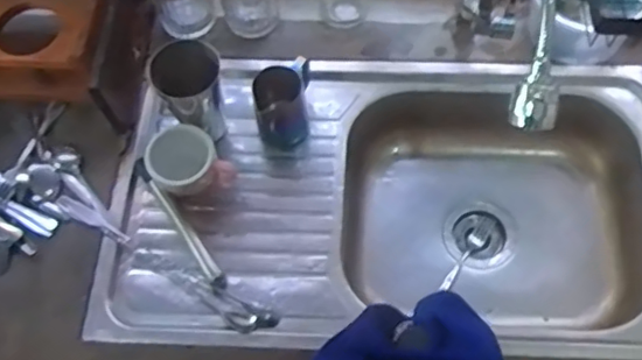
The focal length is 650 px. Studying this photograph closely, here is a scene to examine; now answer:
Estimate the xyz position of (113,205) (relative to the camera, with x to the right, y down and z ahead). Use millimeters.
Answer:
(-281, 35, 901)

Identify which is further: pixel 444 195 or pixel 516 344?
pixel 444 195

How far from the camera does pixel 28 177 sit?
91.4cm

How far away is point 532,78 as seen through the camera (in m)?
0.657

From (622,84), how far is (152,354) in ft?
2.429

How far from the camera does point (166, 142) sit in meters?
0.862

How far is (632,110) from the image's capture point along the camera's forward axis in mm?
924

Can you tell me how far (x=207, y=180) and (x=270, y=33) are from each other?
0.875 ft

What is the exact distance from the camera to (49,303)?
0.840 m

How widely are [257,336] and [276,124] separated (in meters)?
0.285

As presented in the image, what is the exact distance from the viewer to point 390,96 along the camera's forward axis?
96.7 cm

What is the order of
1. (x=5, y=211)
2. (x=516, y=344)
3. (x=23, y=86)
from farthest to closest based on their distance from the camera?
1. (x=23, y=86)
2. (x=5, y=211)
3. (x=516, y=344)

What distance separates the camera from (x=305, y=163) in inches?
36.41

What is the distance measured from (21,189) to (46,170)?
40 millimetres

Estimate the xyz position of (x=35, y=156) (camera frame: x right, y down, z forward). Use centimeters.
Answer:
(-39.5, -3.2, 92.6)

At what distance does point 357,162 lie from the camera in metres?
0.993

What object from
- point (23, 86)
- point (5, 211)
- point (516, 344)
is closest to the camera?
point (516, 344)

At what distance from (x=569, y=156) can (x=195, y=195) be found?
0.566m

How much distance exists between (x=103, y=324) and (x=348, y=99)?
458mm

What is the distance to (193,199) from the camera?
0.895m

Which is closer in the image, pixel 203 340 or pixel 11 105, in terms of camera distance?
pixel 203 340

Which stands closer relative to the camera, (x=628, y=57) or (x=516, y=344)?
(x=516, y=344)

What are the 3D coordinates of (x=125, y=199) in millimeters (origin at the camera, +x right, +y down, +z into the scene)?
(-265, 27, 900)
